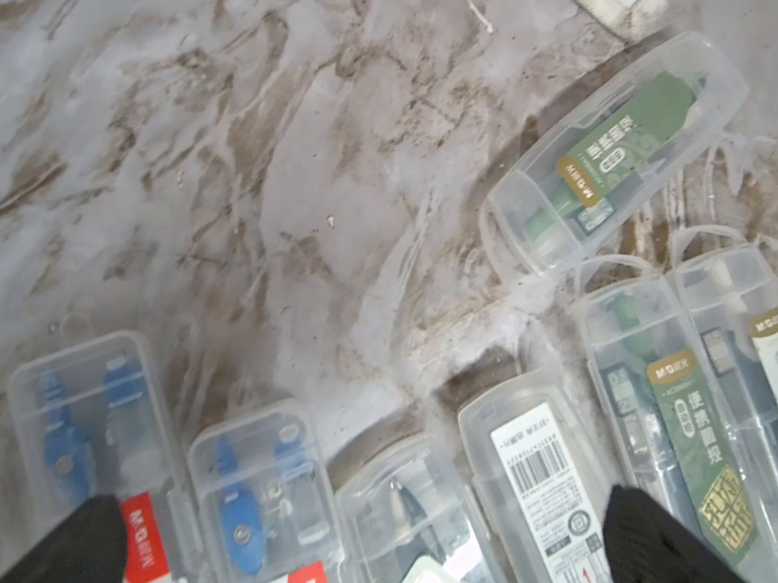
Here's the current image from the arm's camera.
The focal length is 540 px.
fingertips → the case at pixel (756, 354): 194 mm
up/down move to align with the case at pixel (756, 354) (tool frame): 54 mm down
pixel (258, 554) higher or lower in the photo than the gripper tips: lower
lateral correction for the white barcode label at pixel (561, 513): right
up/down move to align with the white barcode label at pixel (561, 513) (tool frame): 86 mm down
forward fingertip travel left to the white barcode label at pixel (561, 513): 64 mm
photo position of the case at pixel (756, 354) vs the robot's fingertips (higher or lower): higher
